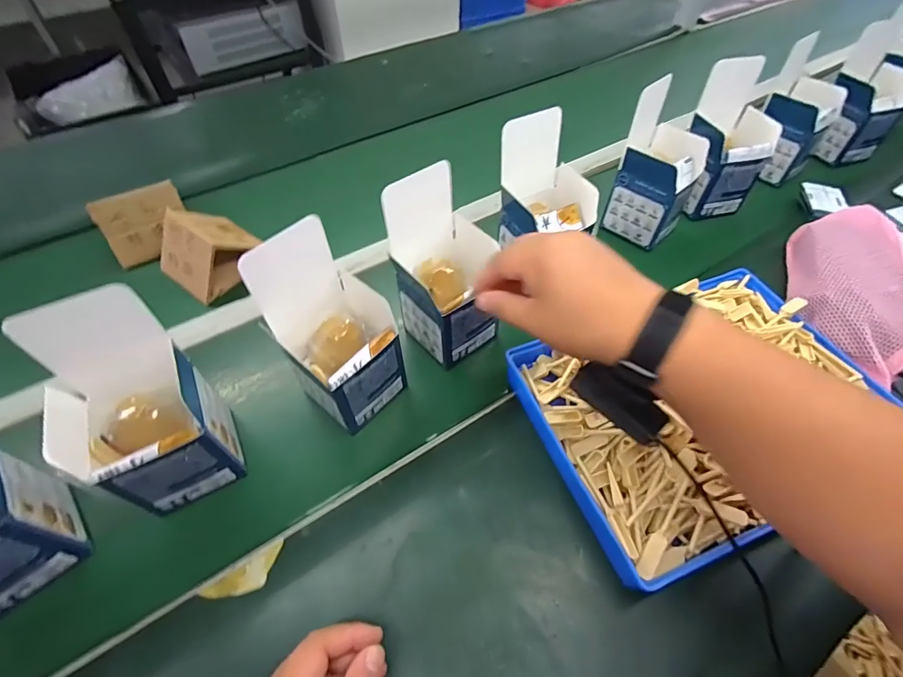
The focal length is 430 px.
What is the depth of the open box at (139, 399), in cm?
34.8
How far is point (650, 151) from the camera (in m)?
0.516
